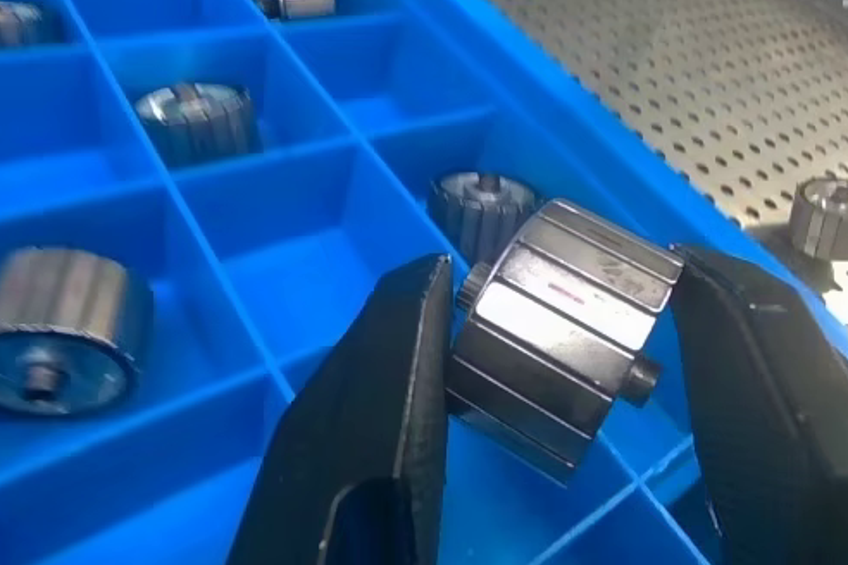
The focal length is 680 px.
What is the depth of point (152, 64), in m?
0.192
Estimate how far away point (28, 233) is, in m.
0.144
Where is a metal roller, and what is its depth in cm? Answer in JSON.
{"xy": [54, 336], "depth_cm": 12.8}
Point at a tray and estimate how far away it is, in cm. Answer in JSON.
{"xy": [102, 517], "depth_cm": 12.5}
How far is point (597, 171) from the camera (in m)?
0.186
